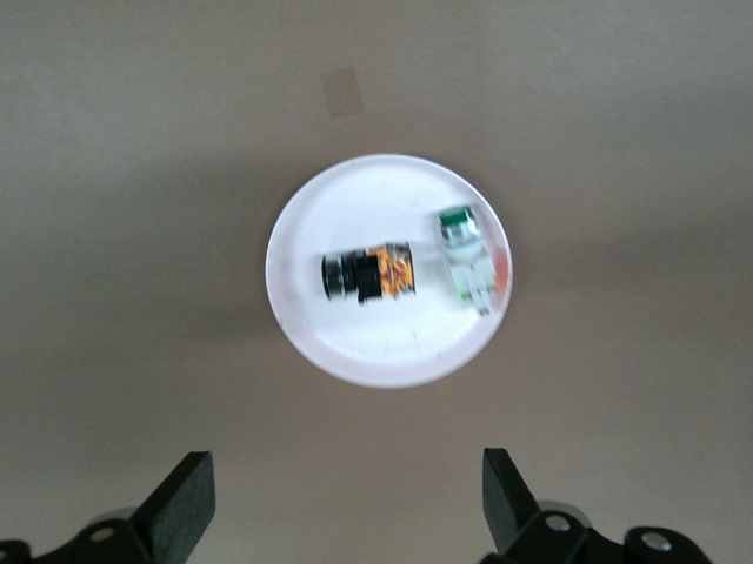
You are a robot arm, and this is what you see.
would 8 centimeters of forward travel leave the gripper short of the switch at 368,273 yes
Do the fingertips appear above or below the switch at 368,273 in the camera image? below
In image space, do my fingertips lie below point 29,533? no
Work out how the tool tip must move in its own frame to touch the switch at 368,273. right 0.2 centimeters, up 5.8 centimeters and forward 17.1 centimeters
